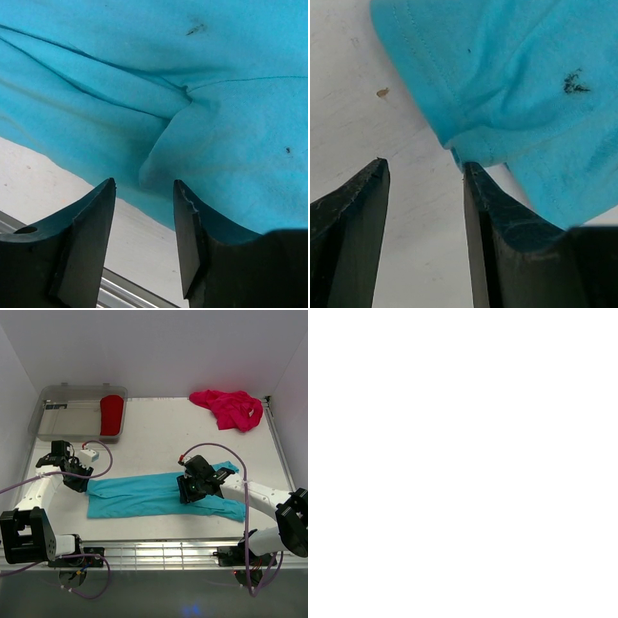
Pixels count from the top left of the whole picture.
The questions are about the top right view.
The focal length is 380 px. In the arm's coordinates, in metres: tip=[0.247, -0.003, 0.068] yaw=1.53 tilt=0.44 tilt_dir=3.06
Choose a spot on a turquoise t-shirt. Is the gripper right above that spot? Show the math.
Turquoise t-shirt: pixel (569, 58)
Spot straight below the gripper: (426, 125)
Offset right in the image: about 0.066 m
Offset up in the image: about 0.036 m
Image right, in the arm's axes = (cos(yaw), sin(yaw)) = (cos(1.53), sin(1.53)) = (0.041, 0.999)
Image up, in the arm's axes = (-sin(yaw), cos(yaw)) = (-0.999, 0.041)
Move = offset right * image right + offset up * image up = 0.066 * (0.041, 0.999) + 0.036 * (-0.999, 0.041) = (-0.033, 0.067) m
Goal = tip + move = (0.247, -0.003) + (-0.033, 0.067) = (0.214, 0.064) m
Distance to move = sqrt((-0.033)^2 + 0.067^2) = 0.075 m
Lined up (within 0.02 m)? 0.075 >= 0.02, so no
